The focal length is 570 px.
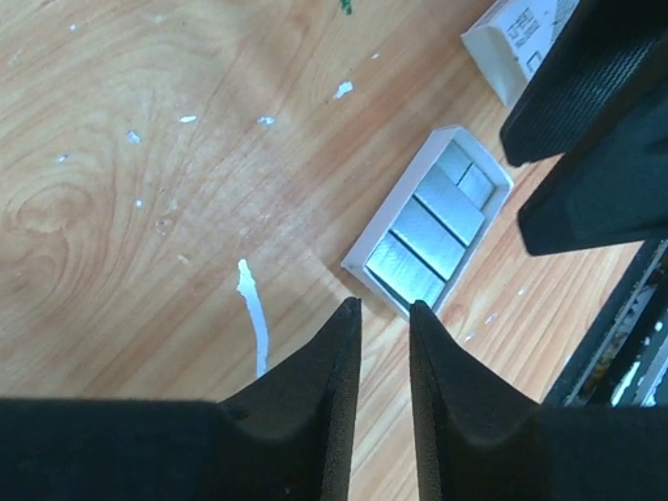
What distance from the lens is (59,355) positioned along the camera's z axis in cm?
14.0

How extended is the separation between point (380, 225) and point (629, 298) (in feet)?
0.540

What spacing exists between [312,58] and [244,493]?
138 millimetres

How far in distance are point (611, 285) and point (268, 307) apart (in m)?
0.148

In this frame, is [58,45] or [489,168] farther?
[489,168]

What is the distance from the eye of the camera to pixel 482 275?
0.194 m

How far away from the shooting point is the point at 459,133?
173 mm

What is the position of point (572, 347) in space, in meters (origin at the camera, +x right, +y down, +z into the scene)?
(0.095, 0.039, 0.216)

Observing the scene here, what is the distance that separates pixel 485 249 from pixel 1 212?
142 millimetres

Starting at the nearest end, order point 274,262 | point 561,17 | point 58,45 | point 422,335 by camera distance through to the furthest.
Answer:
point 422,335, point 58,45, point 274,262, point 561,17

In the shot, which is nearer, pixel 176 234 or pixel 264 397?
pixel 264 397

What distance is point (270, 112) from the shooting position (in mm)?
158

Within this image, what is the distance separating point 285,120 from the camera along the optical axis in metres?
0.160

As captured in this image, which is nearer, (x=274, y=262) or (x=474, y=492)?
(x=474, y=492)

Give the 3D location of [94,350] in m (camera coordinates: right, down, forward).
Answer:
(-0.058, 0.024, 0.143)

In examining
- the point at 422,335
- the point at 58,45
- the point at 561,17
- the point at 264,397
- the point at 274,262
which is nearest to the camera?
the point at 264,397

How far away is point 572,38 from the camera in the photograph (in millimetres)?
132

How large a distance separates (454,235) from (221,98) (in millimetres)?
78

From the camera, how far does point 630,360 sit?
238mm

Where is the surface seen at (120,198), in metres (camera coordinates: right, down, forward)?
(-0.052, -0.013, 0.143)

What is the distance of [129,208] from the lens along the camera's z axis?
0.473 ft

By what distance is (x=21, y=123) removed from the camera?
13.3cm
